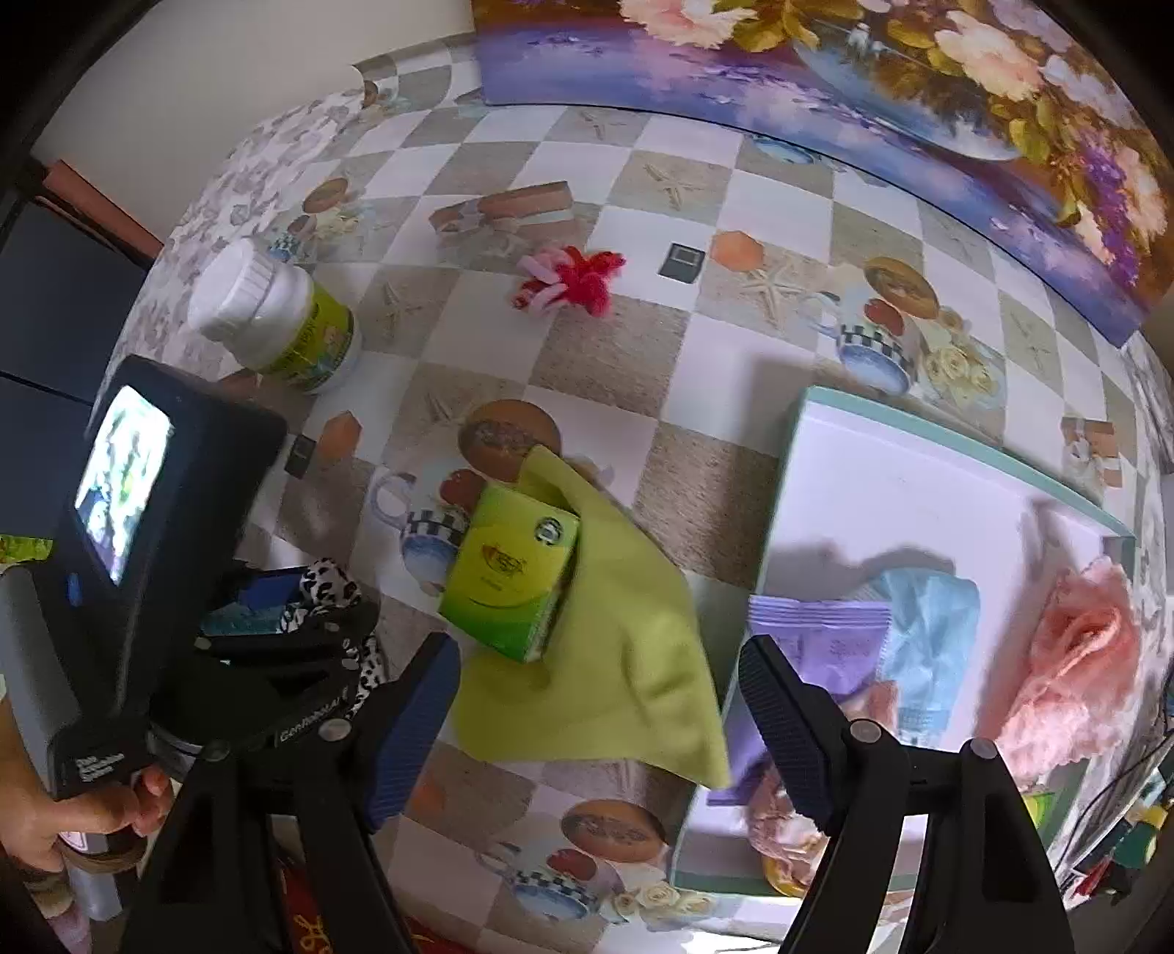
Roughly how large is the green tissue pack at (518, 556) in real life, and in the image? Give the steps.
True size ≈ 6.3 cm
Opposite edges: (484, 643), (540, 501)
Size in the image = √((540 - 484)² + (643 - 501)²) = 153 px
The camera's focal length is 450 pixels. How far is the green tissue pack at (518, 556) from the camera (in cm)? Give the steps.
Depth = focal length × true size / size in the image = 450 × 6.3 / 153 = 18.5 cm
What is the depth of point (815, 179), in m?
0.208
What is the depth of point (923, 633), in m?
0.157
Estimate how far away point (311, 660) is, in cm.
13.5
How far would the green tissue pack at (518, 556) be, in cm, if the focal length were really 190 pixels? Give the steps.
Depth = focal length × true size / size in the image = 190 × 6.3 / 153 = 7.8 cm
